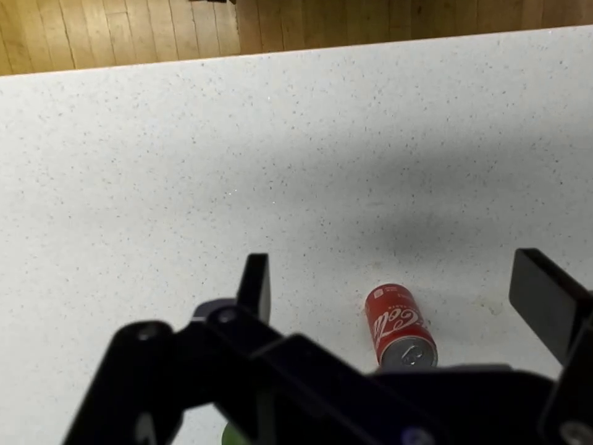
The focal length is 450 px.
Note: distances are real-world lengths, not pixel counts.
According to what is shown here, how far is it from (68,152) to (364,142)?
0.985 ft

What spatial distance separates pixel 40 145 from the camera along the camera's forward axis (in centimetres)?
46.1

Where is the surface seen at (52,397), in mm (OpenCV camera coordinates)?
(-301, 216, 566)

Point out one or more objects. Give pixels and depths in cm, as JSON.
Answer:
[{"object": "wooden floor", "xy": [152, 34], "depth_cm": 132.4}]

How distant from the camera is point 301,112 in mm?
446

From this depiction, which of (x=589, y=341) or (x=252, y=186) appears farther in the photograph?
(x=252, y=186)

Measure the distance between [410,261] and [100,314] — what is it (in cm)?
35.9

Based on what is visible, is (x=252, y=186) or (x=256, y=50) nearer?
(x=252, y=186)

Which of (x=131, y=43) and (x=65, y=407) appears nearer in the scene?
(x=65, y=407)

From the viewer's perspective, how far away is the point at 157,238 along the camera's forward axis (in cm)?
49.3

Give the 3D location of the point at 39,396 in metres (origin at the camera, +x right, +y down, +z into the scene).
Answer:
(-0.317, 0.215, 0.566)

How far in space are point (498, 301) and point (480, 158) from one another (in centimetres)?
17.1

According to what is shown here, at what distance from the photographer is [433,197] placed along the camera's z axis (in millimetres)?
473

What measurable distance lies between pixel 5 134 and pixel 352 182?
35.3cm

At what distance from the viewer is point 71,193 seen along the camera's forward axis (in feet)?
1.566

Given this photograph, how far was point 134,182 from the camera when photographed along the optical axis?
47.2cm

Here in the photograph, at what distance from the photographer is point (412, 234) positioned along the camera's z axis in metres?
0.488

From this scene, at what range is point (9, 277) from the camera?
510 mm
